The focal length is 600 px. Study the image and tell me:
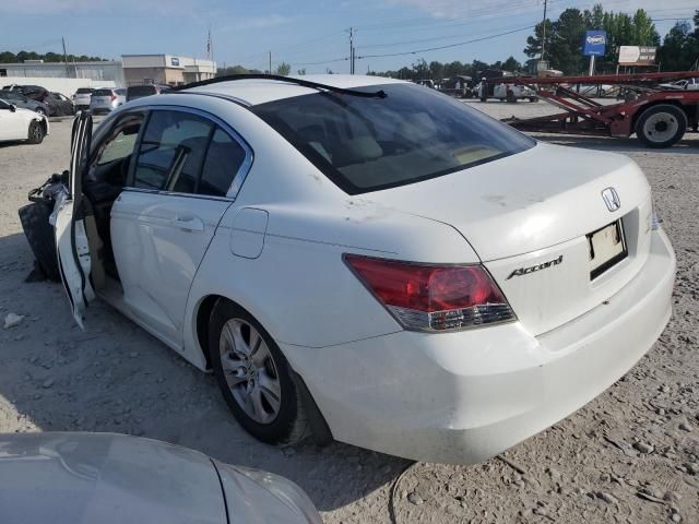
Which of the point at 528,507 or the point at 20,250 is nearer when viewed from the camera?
the point at 528,507

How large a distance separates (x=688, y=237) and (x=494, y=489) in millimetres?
4293

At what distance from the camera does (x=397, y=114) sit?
123 inches

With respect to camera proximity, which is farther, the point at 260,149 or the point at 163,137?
the point at 163,137

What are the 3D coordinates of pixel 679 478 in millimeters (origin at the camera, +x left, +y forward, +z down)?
(-1379, 2490, 905)

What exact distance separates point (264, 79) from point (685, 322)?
3.10 metres

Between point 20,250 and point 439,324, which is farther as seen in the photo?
point 20,250

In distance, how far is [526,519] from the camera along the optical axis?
2.33 meters

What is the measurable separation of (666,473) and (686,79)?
13737 millimetres

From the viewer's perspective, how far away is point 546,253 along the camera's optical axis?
2.13m

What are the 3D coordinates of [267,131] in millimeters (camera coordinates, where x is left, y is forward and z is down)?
(379, 2742, -600)

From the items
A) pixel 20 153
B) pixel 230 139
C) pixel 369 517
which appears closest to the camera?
pixel 369 517

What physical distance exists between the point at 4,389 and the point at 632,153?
1249 centimetres

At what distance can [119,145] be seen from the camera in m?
4.46

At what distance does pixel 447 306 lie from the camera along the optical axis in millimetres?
2020

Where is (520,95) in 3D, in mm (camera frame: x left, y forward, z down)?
(-6550, 22859, -6383)

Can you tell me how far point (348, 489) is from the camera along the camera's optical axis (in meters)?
2.54

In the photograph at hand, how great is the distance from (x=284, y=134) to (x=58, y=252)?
1852mm

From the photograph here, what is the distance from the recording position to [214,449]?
283 centimetres

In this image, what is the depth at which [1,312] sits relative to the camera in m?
4.50

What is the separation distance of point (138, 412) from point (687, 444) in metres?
2.69

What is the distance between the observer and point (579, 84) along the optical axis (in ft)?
51.3

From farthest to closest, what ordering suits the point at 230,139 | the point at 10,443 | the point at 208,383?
the point at 208,383 > the point at 230,139 > the point at 10,443
